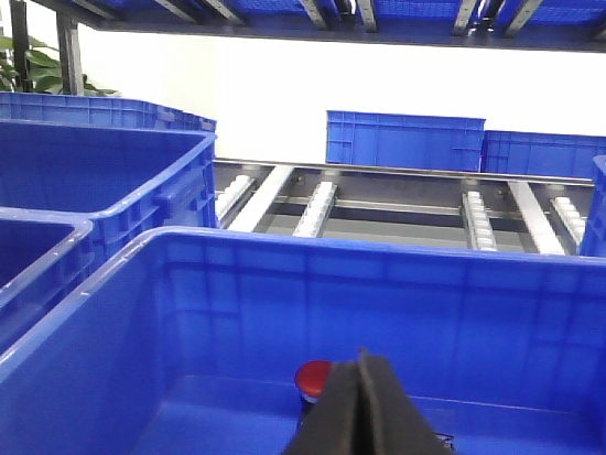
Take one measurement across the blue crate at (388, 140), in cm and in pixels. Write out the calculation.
Actual size ≈ 35.9 cm
Edge pixels: (328, 137), (481, 145)
Size in pixels = √((481 - 328)² + (145 - 137)²) = 153 px
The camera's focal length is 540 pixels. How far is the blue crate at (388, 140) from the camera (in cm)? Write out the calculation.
Depth = focal length · actual size / size in pixels = 540 · 35.9 / 153 = 126.7 cm
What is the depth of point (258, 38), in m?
1.696
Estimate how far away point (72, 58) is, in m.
1.909
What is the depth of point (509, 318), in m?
0.457
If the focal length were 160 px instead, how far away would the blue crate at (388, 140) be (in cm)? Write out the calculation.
Depth = focal length · actual size / size in pixels = 160 · 35.9 / 153 = 37.5 cm
